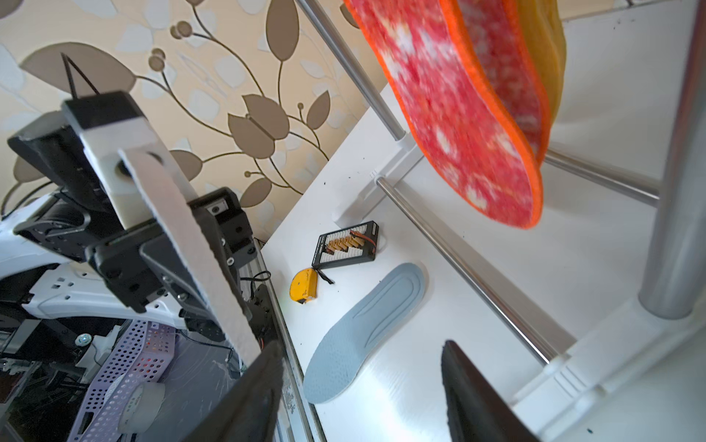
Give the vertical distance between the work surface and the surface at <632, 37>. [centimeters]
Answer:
Measured up from the work surface, the surface at <632, 37> is at 0.0 cm.
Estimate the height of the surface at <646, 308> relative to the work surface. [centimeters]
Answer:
Relative to the work surface, the height of the surface at <646, 308> is 3.7 cm.
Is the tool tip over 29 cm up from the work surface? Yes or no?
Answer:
no
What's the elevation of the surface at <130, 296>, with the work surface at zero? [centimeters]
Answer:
Relative to the work surface, the height of the surface at <130, 296> is 27.1 cm.
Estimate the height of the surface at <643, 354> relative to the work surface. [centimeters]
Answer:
The surface at <643, 354> is 2.5 cm above the work surface.
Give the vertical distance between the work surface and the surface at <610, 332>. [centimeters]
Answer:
Measured up from the work surface, the surface at <610, 332> is at 4.0 cm.
